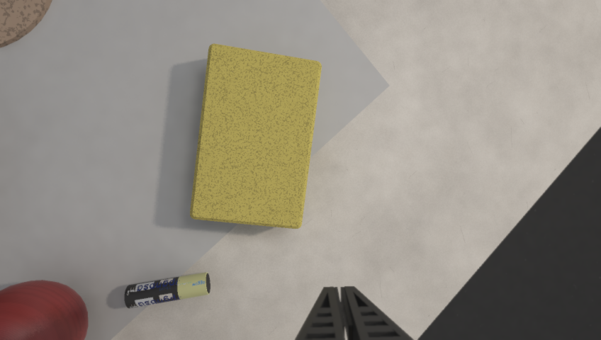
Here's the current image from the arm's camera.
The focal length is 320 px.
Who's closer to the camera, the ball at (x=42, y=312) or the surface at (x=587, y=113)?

The ball at (x=42, y=312)

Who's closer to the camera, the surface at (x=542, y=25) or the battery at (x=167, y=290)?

The battery at (x=167, y=290)

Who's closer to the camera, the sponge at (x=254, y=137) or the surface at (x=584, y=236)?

The sponge at (x=254, y=137)

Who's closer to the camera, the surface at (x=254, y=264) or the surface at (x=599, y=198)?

The surface at (x=254, y=264)

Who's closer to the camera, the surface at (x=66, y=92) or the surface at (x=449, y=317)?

The surface at (x=66, y=92)

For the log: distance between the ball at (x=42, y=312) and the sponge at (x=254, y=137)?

14.4 cm

